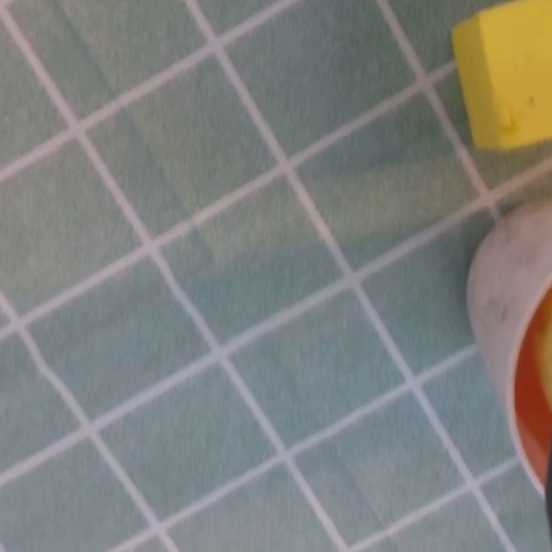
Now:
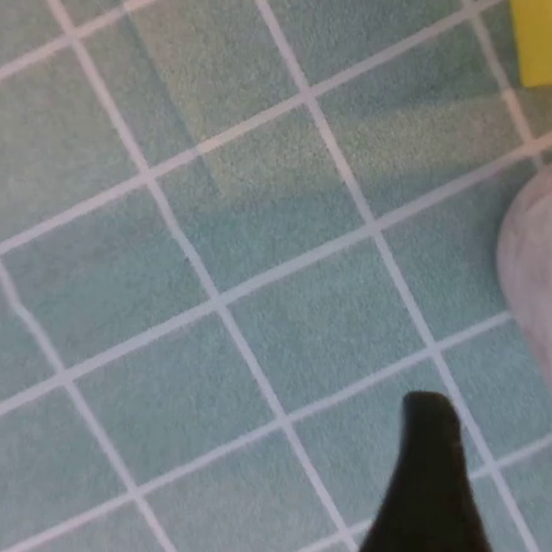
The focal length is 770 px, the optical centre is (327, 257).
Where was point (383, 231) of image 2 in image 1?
[361, 281]
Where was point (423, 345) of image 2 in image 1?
[403, 380]
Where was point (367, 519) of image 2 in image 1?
[364, 539]
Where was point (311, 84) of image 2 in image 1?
[288, 156]
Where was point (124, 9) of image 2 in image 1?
[121, 102]
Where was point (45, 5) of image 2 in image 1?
[51, 105]
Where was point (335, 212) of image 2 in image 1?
[318, 266]
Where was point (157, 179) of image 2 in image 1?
[159, 249]
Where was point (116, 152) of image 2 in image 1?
[121, 228]
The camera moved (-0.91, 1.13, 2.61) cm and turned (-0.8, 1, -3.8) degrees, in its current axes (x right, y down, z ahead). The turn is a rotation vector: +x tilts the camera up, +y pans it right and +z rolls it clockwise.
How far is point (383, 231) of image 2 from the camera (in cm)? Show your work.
In image 1: (361, 281)
Lens distortion: small
Corrected for the turn = (361, 281) rotated by (0.8, -1, 3.8) degrees = (346, 272)
Disparity in y = 272 - 231 = 41 px
Pixels from centre = 272 - 257 = 15 px
Depth = (focal length * move down - pixels from centre * move ahead) / disparity = (770 * 1.13 - 15 * 2.61) / 41 = (870.1 - 39.15) / 41 = 830.95 / 41 = 20.3 cm
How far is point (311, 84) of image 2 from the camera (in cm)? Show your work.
In image 1: (288, 156)
Lens distortion: small
Corrected for the turn = (288, 156) rotated by (0.8, -1, 3.8) degrees = (282, 142)
Disparity in y = 142 - 84 = 58 px
Pixels from centre = 142 - 257 = -115 px
Depth = (focal length * move down - pixels from centre * move ahead) / disparity = (770 * 1.13 - (-115) * 2.61) / 58 = (870.1 - (-300.15)) / 58 = 1170.25 / 58 = 20.2 cm
